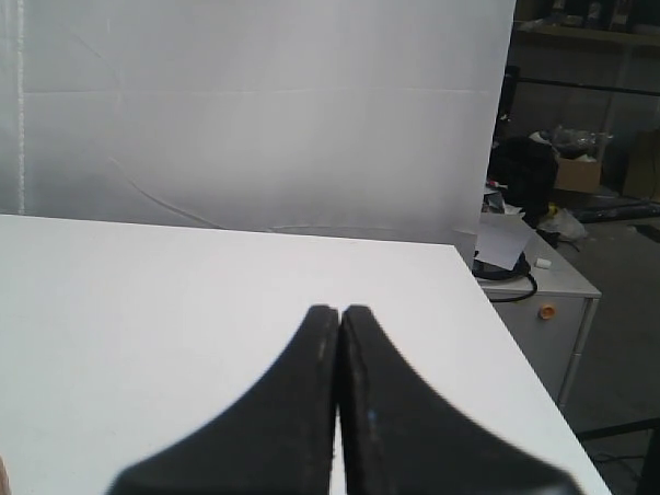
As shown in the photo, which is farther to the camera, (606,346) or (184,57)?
(606,346)

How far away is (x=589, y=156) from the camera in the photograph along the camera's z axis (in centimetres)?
327.8

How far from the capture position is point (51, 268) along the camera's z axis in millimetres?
586

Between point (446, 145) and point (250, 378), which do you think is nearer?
point (250, 378)

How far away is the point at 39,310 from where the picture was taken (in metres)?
0.515

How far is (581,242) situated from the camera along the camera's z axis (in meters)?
2.888

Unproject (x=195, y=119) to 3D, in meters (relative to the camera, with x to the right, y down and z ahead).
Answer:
(-0.192, -0.182, 0.763)

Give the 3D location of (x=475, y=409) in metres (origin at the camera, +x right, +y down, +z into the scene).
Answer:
(0.119, 0.132, 0.452)

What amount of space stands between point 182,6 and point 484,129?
46.5cm

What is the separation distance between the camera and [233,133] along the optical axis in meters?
0.773

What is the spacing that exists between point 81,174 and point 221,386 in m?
0.482

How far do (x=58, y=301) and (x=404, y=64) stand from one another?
53.4 centimetres

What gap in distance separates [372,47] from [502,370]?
0.471m

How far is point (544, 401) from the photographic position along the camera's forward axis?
472 mm

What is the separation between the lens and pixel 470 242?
0.881m

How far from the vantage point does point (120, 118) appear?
75.4cm

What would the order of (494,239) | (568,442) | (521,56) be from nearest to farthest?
1. (568,442)
2. (494,239)
3. (521,56)

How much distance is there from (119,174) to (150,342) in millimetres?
382

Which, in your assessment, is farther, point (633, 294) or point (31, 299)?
point (633, 294)

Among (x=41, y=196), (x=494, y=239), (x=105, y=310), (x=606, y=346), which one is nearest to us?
(x=105, y=310)

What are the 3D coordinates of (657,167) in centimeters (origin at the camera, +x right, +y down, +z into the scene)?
(203.7, -50.3, 336.2)

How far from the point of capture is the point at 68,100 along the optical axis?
738mm

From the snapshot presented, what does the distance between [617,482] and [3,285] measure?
4.768ft
